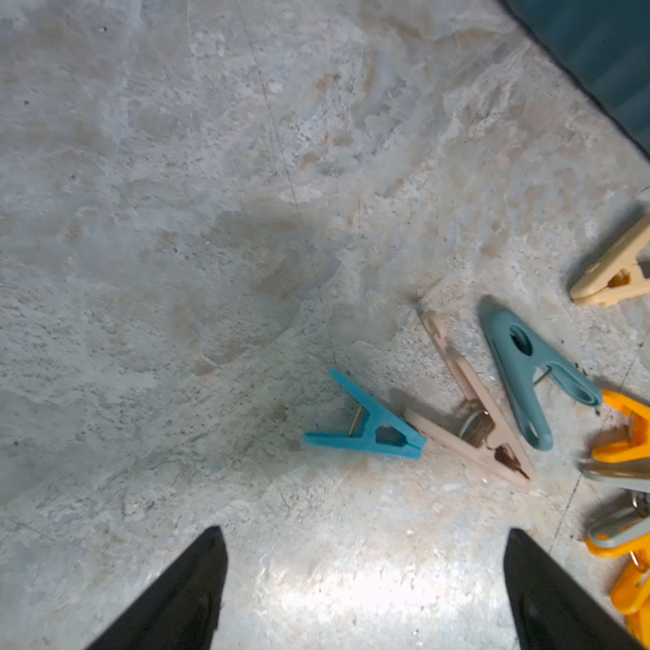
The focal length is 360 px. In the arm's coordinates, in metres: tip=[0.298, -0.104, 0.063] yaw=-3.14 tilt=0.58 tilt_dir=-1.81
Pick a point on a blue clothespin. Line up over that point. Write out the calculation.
Blue clothespin: pixel (380, 434)
Where the gripper would land: (345, 475)
Gap right in the image: about 0.015 m
Gap up in the image: about 0.015 m
Image right, in the arm's axes = (cos(yaw), sin(yaw)) = (cos(-3.14), sin(-3.14)) = (-1.000, -0.002)
Image up, in the arm's axes = (-sin(yaw), cos(yaw)) = (0.002, -1.000)
Move = gap right * image right + gap up * image up = 0.015 * (-1.000, -0.002) + 0.015 * (0.002, -1.000) = (-0.015, -0.015) m
Target = tip + move = (0.298, -0.104) + (-0.015, -0.015) = (0.283, -0.119) m
Distance to move = sqrt((-0.015)^2 + (-0.015)^2) = 0.021 m
Already lined up (within 0.02 m)? 0.021 >= 0.02, so no
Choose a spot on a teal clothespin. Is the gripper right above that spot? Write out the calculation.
Teal clothespin: pixel (525, 355)
Where the gripper would land: (345, 475)
Gap right in the image: about 0.072 m
Gap up in the image: about 0.045 m
Image right, in the arm's axes = (cos(yaw), sin(yaw)) = (cos(-3.14), sin(-3.14)) = (-1.000, -0.002)
Image up, in the arm's axes = (-sin(yaw), cos(yaw)) = (0.002, -1.000)
Move = gap right * image right + gap up * image up = 0.072 * (-1.000, -0.002) + 0.045 * (0.002, -1.000) = (-0.072, -0.045) m
Target = tip + move = (0.298, -0.104) + (-0.072, -0.045) = (0.226, -0.149) m
Distance to move = sqrt((-0.072)^2 + (-0.045)^2) = 0.085 m
Lined up (within 0.02 m)? 0.085 >= 0.02, so no
